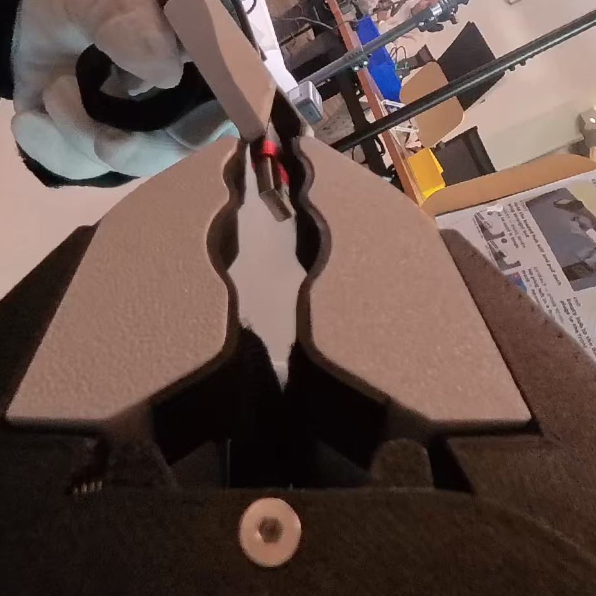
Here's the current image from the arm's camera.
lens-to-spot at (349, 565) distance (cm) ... 5.5
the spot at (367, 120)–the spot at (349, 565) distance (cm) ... 233.4
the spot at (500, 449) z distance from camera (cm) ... 6.9
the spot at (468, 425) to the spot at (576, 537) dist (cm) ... 1.4
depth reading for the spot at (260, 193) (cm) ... 13.0
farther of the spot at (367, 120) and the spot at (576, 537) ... spot at (367, 120)
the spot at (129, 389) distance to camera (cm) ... 7.1
